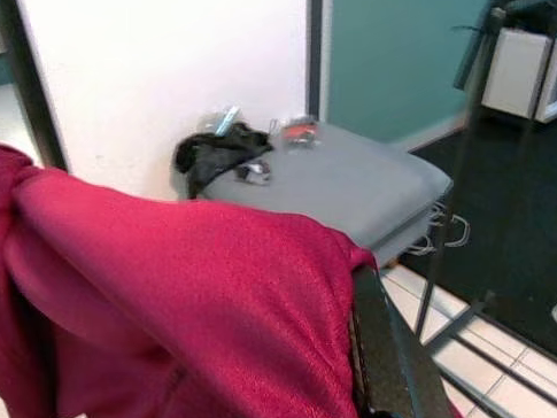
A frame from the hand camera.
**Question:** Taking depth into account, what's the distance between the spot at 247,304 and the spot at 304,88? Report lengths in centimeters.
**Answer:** I'd say 148.4 cm.

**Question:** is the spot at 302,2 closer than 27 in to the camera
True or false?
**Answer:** false

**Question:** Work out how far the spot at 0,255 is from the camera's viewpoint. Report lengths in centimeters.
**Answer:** Estimated at 19.5 cm.

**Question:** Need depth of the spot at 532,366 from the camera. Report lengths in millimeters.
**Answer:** Roughly 1105 mm.

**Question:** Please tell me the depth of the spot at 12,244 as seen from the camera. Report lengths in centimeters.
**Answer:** Depth: 19.7 cm.

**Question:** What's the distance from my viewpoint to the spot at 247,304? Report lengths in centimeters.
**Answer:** About 7.3 cm.

